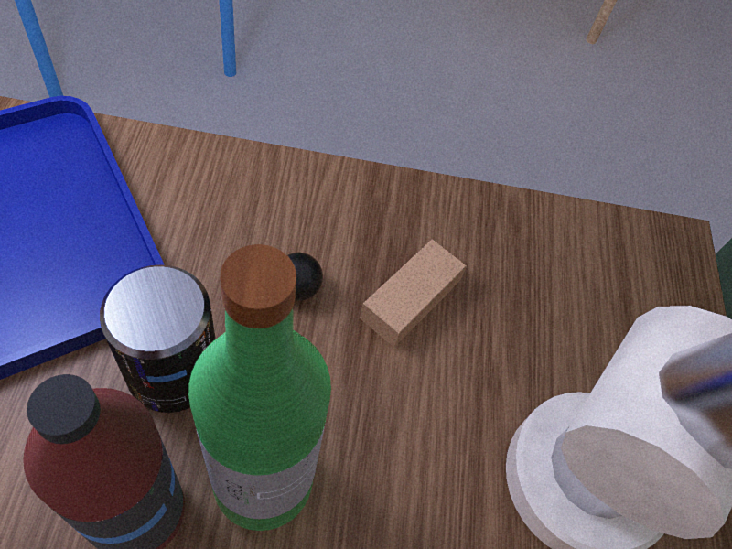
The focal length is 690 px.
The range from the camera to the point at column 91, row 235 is 61.8 centimeters.
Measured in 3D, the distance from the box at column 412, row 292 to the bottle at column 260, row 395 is 29.0 centimeters.
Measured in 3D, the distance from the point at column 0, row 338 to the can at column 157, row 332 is 18.5 centimeters.
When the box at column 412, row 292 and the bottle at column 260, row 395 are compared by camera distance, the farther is the box.
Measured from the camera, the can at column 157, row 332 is 46.1 centimeters away.
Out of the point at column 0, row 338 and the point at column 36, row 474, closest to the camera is the point at column 36, row 474.
